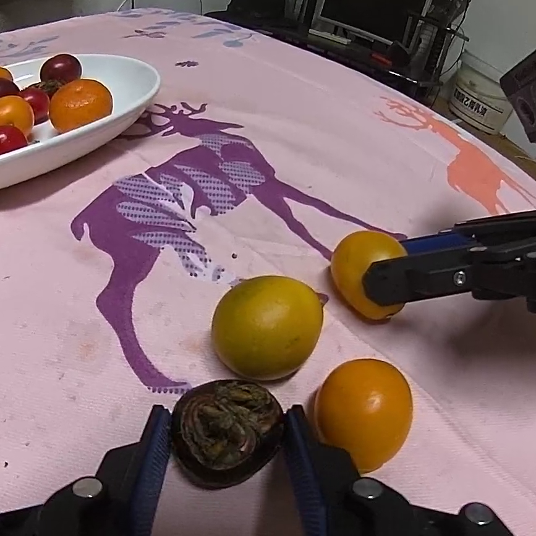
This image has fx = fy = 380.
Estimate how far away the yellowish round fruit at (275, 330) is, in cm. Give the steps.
Real size ≈ 3.8 cm
Opposite edges: (213, 313), (317, 342)
Apparent size = √((317 - 213)² + (342 - 313)²) = 108 px
Depth = focal length · real size / apparent size = 380 · 3.8 / 108 = 13.4 cm
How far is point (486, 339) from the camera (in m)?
0.17
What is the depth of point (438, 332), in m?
0.17
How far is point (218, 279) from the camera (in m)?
0.17
